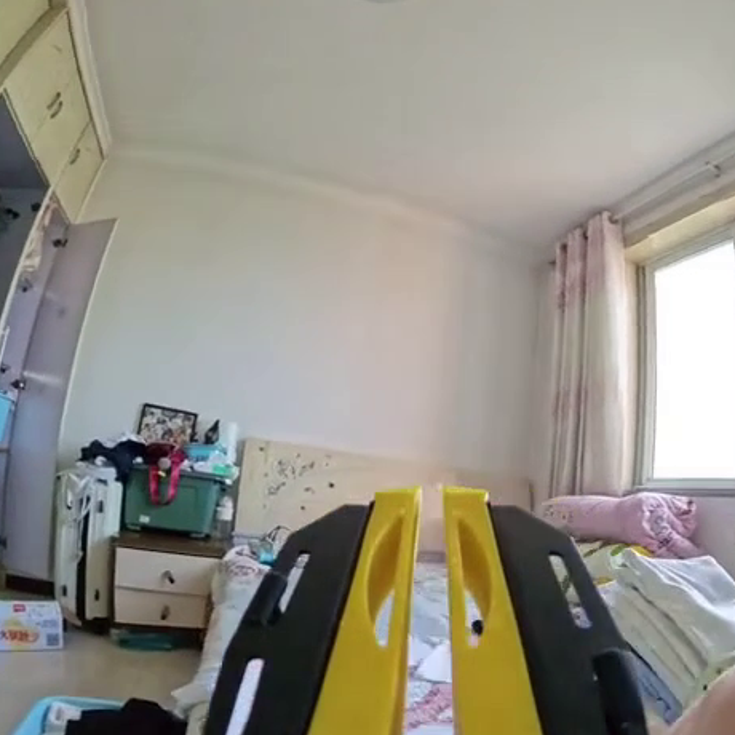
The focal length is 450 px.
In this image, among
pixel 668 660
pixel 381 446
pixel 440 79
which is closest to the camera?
pixel 668 660

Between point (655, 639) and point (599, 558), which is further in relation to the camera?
point (599, 558)

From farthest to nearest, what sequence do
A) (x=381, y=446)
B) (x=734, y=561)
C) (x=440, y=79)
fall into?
(x=381, y=446) > (x=440, y=79) > (x=734, y=561)

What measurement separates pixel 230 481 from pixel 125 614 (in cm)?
101.8

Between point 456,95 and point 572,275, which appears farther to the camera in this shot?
point 572,275

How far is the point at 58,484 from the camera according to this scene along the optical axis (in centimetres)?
220.6

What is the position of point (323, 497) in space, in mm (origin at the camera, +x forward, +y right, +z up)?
(2981, -313, -875)

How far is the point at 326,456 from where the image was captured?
10.254ft

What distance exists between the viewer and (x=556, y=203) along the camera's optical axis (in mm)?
3358

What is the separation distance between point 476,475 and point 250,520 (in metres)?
1.75

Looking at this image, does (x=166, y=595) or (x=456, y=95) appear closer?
(x=166, y=595)

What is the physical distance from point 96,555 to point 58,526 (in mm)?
285

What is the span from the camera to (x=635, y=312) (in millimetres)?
3066

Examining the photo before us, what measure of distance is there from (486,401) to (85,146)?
3726 millimetres

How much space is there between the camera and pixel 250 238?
339.6cm

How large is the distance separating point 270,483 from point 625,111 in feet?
10.92

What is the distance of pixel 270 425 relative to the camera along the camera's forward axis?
10.151ft

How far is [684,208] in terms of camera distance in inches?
102.24

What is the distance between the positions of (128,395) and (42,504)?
92.7 cm

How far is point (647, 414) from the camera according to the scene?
9.029 feet

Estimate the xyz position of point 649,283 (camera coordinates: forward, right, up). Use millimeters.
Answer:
(3045, 2113, 750)

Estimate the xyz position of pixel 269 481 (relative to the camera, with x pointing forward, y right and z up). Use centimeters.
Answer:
(293.4, -67.4, -74.3)

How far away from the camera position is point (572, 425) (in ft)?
9.85
